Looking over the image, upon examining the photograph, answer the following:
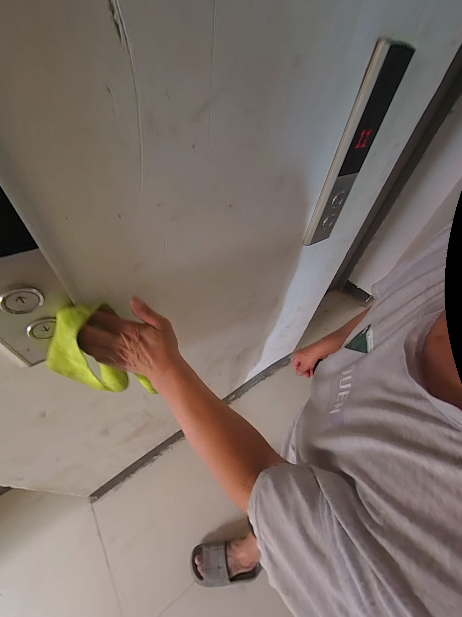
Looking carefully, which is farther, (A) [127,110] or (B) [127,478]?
(B) [127,478]

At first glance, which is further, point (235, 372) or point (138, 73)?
point (235, 372)

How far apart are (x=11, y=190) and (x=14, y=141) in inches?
1.67

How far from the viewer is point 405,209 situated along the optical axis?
5.053 feet

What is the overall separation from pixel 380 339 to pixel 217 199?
32.5cm

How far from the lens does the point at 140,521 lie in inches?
38.86

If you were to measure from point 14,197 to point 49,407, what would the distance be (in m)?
0.42

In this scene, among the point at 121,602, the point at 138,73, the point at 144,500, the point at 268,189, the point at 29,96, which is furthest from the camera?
the point at 144,500

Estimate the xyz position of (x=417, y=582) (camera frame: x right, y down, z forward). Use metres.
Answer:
(0.100, 0.147, 0.123)

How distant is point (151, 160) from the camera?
0.950ft

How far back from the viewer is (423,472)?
14.9cm

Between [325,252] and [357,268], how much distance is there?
1287 millimetres

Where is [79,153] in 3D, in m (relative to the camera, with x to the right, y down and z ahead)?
(-0.167, -0.171, 0.252)

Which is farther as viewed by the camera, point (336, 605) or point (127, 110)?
point (127, 110)

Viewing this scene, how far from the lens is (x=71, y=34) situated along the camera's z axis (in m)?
0.19

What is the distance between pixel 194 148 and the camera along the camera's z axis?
31.3cm

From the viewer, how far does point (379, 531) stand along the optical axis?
14.9 cm

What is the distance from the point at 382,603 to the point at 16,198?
0.42 metres

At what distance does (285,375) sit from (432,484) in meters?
1.40

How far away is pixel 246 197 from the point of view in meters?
0.44

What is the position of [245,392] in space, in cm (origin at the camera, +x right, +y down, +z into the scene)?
(8.5, 50.6, 137.6)

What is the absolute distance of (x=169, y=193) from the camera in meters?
0.33

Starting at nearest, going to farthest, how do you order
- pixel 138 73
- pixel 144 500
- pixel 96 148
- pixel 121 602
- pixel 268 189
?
pixel 138 73 < pixel 96 148 < pixel 268 189 < pixel 121 602 < pixel 144 500
